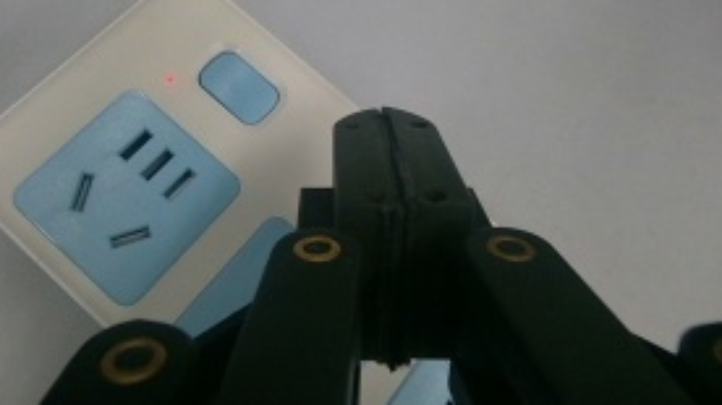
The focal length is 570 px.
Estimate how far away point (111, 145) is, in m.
0.123
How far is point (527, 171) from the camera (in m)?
0.168
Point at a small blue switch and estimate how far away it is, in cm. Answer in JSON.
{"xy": [231, 79], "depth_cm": 13.3}
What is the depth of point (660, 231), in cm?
16.8
